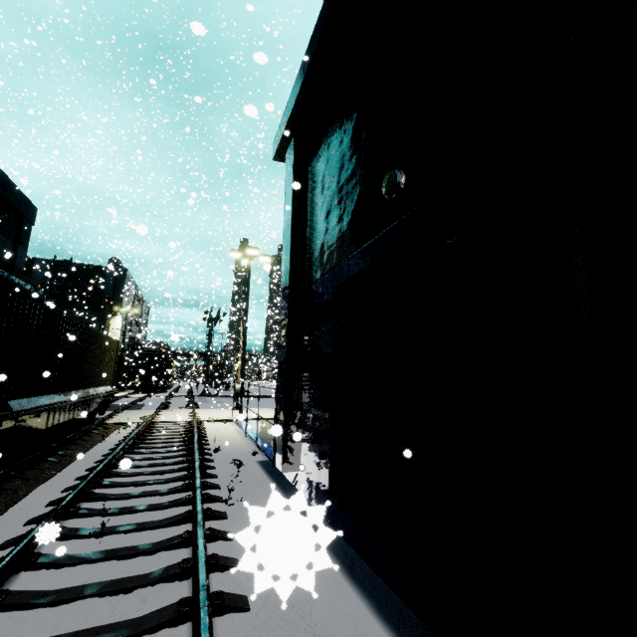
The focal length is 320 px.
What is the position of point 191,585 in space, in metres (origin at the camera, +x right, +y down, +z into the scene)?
(-1.46, 3.07, 3.65)

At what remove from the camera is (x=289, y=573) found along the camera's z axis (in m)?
0.53

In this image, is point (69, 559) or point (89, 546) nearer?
point (69, 559)

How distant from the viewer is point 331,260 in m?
7.67

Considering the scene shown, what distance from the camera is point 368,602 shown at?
3.59 meters

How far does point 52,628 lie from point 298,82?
11165mm

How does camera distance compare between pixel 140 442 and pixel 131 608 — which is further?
pixel 140 442

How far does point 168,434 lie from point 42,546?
871 centimetres

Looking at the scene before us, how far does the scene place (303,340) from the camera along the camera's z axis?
9078 mm

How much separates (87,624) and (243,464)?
19.3 ft

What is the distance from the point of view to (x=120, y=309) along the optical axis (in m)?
37.3

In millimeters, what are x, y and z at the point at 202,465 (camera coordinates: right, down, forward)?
(-2949, 3734, 8102)

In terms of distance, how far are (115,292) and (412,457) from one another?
42.4 metres

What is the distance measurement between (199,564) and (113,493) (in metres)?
4.13

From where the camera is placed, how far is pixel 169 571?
12.4 ft

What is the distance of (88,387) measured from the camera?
12.9 meters

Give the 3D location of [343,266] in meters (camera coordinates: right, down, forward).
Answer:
(0.56, -1.15, 7.01)

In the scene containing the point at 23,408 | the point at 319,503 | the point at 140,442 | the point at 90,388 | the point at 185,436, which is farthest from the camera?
the point at 90,388

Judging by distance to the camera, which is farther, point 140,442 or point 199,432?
point 199,432

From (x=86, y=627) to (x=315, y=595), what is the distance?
4.19 metres

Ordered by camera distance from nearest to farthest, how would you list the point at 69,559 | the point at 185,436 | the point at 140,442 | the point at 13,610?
the point at 13,610 < the point at 69,559 < the point at 140,442 < the point at 185,436

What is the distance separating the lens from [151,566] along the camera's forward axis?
4008 millimetres

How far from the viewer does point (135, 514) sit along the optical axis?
18.2 ft
